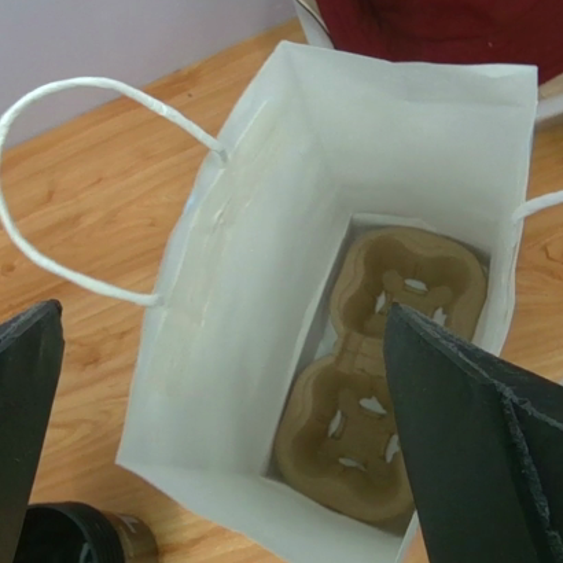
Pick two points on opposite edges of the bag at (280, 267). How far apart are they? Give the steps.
Physical size ≈ 20.9 cm
Edges: (129, 400), (509, 66)
Size in pixels = √((509 - 129)² + (400 - 66)²) = 506 px
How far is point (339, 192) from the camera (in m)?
0.429
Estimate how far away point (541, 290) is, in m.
0.458
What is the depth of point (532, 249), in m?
0.471
